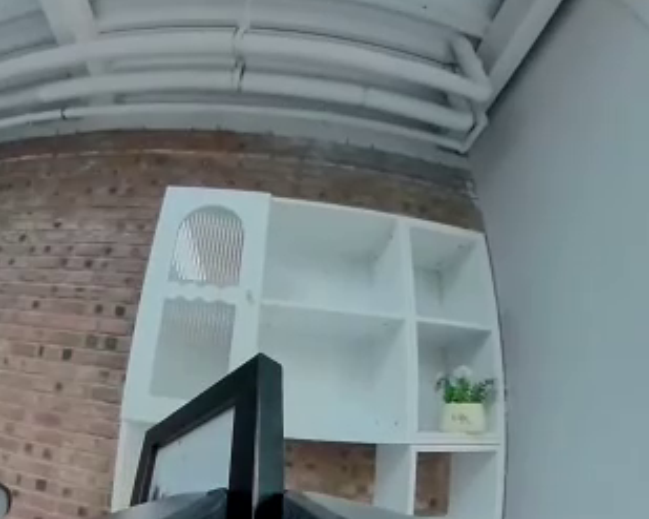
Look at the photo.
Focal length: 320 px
Operator: Distance of the spot at column 479, row 265 from camera < 98 in?
Options: No | Yes
Robot: Yes
Operator: Distance of the spot at column 106, row 257 from camera < 70 in?
Options: Yes | No
Robot: Yes
Operator: Distance of the spot at column 433, row 261 from camera < 20 in?
Options: Yes | No
Robot: No
